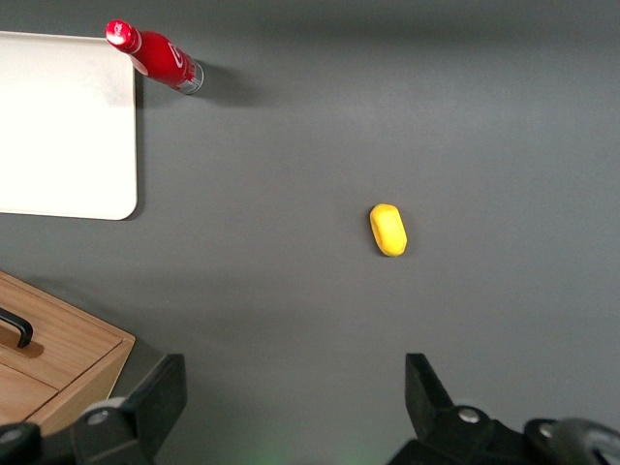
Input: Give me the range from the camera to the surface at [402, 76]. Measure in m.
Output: Depth: 0.551 m.
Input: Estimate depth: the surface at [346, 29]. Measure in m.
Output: The depth is 0.541 m.
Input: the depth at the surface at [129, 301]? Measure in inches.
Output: I'd estimate 24.3 in.
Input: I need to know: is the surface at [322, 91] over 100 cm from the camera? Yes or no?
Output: no
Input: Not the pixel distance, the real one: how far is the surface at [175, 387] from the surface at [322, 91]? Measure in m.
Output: Straight line: 0.505 m.
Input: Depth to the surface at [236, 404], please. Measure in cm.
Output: I'd estimate 64.8 cm.
